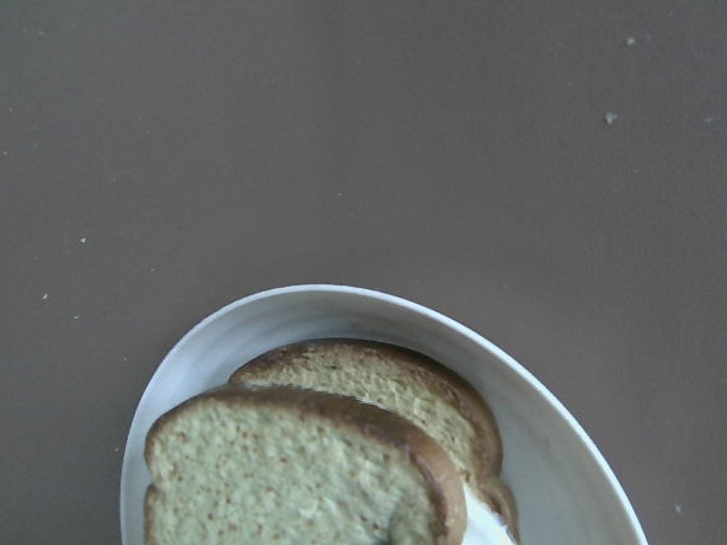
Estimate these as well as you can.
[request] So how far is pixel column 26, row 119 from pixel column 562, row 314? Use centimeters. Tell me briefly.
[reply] The Euclidean distance from pixel column 26, row 119 to pixel column 562, row 314 measures 27.2 cm.
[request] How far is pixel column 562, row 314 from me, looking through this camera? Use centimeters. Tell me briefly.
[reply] Along the camera's viewing axis, pixel column 562, row 314 is 18.0 cm out.
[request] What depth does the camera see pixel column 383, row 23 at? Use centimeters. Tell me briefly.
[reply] In this image, the depth of pixel column 383, row 23 is roughly 20.0 cm.
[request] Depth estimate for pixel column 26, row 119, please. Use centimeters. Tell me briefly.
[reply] Pixel column 26, row 119 appears at a camera distance of 28.6 cm.
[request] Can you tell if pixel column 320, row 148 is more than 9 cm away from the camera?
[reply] Yes.
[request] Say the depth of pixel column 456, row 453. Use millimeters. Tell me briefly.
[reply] The estimated depth of pixel column 456, row 453 from the camera is 176 mm.
